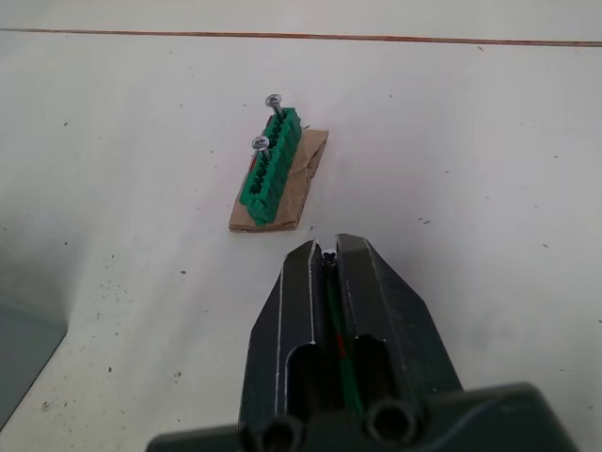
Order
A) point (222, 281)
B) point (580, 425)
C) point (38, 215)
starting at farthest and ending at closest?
point (38, 215), point (222, 281), point (580, 425)

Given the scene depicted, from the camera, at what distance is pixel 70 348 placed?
0.121m

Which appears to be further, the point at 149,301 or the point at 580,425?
the point at 149,301

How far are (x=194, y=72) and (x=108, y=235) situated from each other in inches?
3.46

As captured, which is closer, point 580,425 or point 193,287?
point 580,425

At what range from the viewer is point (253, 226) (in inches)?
5.13

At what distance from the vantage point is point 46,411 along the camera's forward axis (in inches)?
4.40

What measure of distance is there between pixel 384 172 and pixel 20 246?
15.0 cm

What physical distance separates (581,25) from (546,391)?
15.3cm

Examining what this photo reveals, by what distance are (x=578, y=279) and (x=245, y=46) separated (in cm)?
16.7

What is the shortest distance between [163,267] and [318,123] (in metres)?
0.080

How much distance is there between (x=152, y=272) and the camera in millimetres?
128

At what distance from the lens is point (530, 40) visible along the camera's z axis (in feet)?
0.509

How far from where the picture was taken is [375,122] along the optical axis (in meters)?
0.143

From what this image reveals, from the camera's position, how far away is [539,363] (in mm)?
95

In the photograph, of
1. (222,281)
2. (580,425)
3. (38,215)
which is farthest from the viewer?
(38,215)

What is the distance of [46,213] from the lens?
15.6 centimetres

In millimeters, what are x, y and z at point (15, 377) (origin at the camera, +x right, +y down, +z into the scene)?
(-92, 49, 116)

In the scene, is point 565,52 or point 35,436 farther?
point 565,52

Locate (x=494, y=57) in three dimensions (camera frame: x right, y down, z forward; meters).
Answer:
(0.080, -0.070, 0.152)

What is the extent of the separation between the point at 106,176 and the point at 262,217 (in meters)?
0.079

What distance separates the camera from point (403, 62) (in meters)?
0.158

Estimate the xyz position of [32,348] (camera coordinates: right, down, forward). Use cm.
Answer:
(-9.0, 4.1, 12.0)
